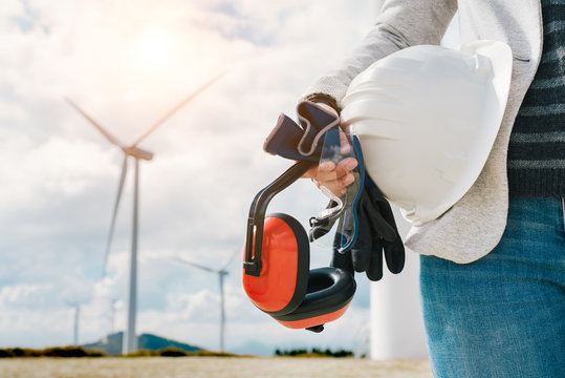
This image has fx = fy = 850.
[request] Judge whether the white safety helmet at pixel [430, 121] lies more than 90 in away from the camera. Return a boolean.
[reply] false
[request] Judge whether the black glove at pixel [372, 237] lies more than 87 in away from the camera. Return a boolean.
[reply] false
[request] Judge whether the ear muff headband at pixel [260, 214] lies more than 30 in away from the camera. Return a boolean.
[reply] true
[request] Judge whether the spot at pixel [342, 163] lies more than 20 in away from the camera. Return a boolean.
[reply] true
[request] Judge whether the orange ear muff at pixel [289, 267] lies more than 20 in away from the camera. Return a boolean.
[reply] true
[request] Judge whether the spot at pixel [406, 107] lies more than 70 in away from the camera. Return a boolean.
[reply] false
